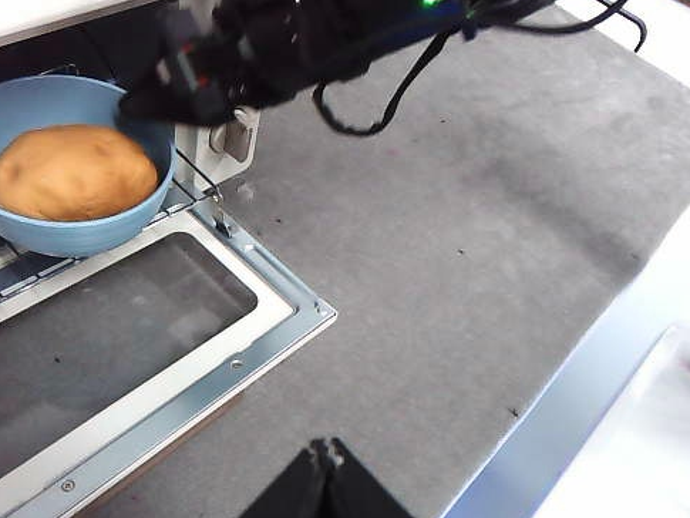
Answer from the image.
What side-to-side motion aligns the claw with the potato? Roughly is fine.
Left: 15 cm.

Are my fingertips within 42 cm of the bowl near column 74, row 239? Write 1 for yes and 0 for no.
1

What forward distance along the gripper's axis separates the fingertips from the potato? Roughly is fine.
27 cm.

